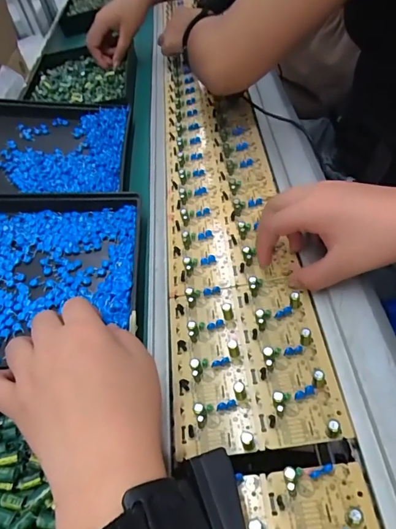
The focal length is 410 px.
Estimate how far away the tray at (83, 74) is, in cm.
63.8
